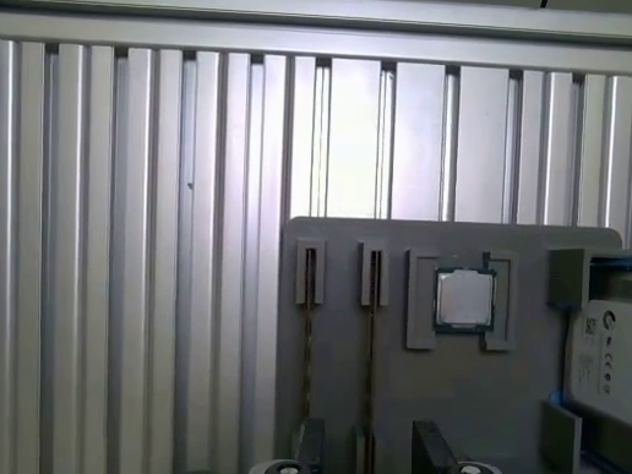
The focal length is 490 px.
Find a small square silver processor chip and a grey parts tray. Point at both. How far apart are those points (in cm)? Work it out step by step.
Small square silver processor chip: pixel (463, 293), depth ≈ 27.9 cm
Grey parts tray: pixel (483, 385), depth ≈ 29.3 cm
Difference in the image plane ≈ 5.8 cm
Depth difference = 29.3 - 27.9 = 1.4 cm
Distance = √(difference in the image plane² + depth difference²) = √(5.8² + 1.4²) = 6.0 cm
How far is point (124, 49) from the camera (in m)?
0.286
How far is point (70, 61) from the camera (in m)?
0.283
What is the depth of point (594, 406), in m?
0.260
